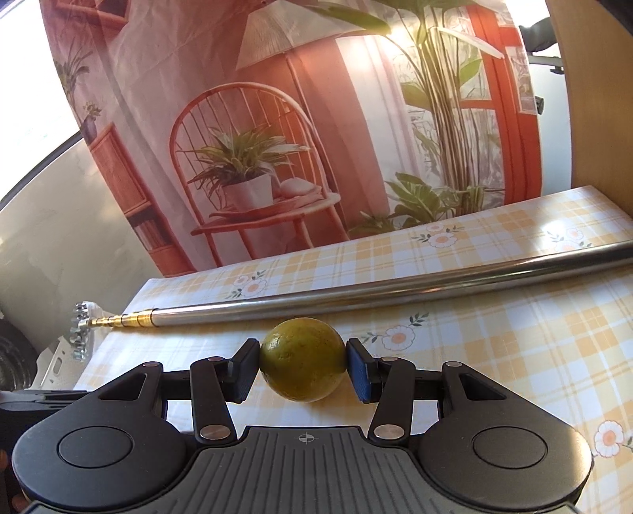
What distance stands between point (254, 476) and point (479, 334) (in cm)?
24.4

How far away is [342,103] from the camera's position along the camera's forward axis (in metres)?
0.533

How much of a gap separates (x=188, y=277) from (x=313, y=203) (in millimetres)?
348

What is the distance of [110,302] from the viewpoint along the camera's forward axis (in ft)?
3.842

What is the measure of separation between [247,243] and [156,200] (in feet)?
1.059

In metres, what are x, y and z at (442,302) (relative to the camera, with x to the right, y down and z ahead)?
(0.138, 0.025, 0.271)

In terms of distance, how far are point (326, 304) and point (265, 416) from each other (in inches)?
5.05

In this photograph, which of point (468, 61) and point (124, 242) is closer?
point (468, 61)

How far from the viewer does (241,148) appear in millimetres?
655

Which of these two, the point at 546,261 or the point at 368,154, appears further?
the point at 368,154

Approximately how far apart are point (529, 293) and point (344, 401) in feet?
0.674

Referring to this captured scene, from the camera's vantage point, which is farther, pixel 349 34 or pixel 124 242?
pixel 124 242

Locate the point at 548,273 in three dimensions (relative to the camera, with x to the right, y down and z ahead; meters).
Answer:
(0.239, -0.003, 0.215)

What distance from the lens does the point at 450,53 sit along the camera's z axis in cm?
39.1

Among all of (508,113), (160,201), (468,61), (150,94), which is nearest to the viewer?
(468,61)

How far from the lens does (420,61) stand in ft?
1.393

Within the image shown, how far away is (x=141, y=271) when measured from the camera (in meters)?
1.194

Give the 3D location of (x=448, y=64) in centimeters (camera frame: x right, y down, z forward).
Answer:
(27.8, -40.9, 40.8)

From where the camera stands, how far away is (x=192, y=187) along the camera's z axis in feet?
2.493

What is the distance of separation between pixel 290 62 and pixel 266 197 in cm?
34.5

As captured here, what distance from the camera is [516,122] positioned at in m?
0.428

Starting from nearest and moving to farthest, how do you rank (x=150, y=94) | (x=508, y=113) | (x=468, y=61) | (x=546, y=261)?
(x=546, y=261) → (x=468, y=61) → (x=508, y=113) → (x=150, y=94)

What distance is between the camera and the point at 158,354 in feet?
1.209
